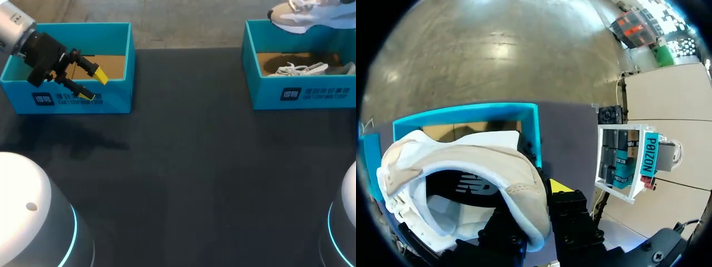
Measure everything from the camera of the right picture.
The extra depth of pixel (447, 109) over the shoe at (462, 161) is three inches.
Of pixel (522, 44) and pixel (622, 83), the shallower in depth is pixel (522, 44).
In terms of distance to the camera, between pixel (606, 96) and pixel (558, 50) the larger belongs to pixel (606, 96).
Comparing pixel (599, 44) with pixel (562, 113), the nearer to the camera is pixel (562, 113).
